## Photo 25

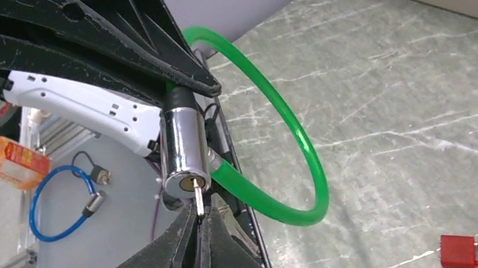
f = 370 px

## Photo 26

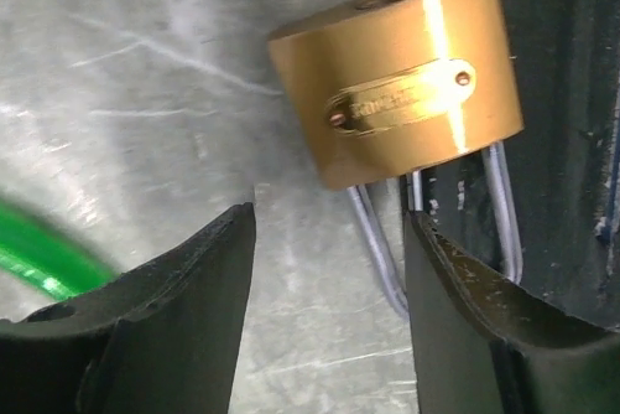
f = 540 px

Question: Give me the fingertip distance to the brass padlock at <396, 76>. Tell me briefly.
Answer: Roughly 45 mm.

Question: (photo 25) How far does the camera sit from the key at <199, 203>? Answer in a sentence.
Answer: Its depth is about 145 mm.

